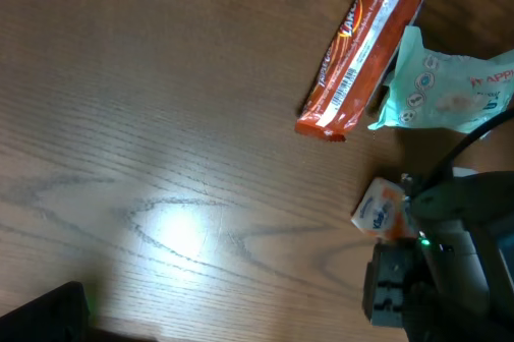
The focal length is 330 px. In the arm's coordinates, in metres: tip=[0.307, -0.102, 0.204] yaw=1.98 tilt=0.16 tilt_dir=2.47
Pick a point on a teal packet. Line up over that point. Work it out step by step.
Teal packet: at (451, 91)
Where the gripper would land: (208, 132)
Error right in the image ~ 0.193 m
Error up in the image ~ 0.040 m
Image right, in the arm's axes = (cos(yaw), sin(yaw)) = (cos(1.98), sin(1.98)) = (-0.398, 0.917)
Image up, in the arm's axes = (-sin(yaw), cos(yaw)) = (-0.917, -0.398)
Move = error right * image right + error up * image up = 0.193 * (-0.398, 0.917) + 0.040 * (-0.917, -0.398) = (-0.113, 0.161) m
Target = tip + move = (0.307, -0.102) + (-0.113, 0.161) = (0.194, 0.059) m
Length of the move = sqrt((-0.113)**2 + 0.161**2) = 0.197 m
Lined up before the move (within 0.02 m)? 0.197 >= 0.02, so no
